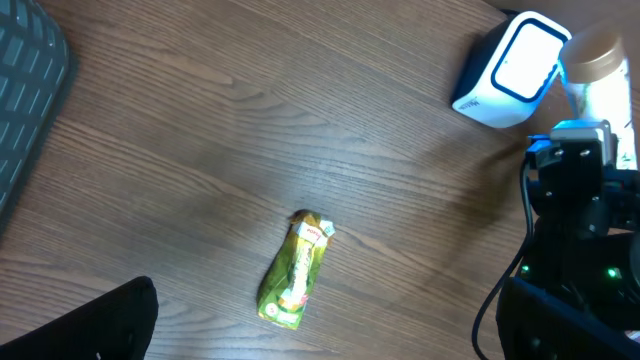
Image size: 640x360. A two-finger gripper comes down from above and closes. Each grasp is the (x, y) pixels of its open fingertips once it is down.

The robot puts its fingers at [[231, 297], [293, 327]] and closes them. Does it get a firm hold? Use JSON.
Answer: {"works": false, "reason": "off_balance"}

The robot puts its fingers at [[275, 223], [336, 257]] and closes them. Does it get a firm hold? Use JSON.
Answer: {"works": true}

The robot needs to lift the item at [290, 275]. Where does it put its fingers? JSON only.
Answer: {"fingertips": [[270, 256], [322, 275]]}

